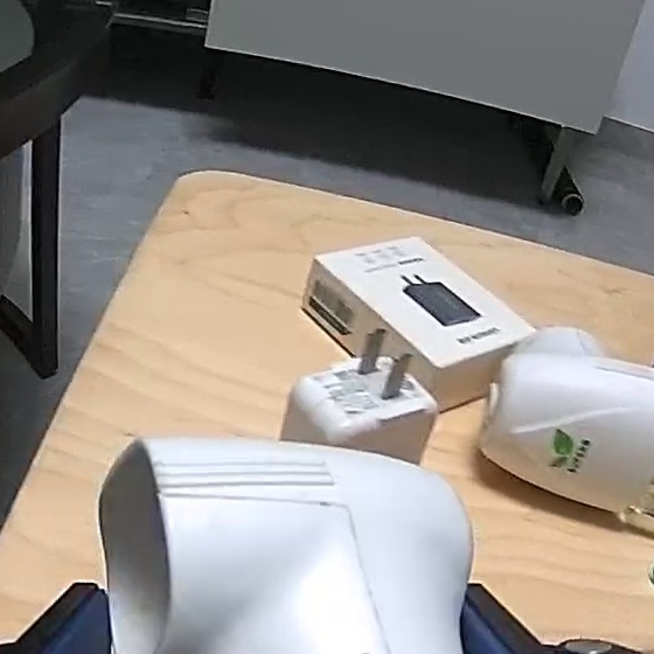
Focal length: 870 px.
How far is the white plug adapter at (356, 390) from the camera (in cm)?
25.9
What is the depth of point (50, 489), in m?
0.260
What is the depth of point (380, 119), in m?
1.516
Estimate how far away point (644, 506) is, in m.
0.281
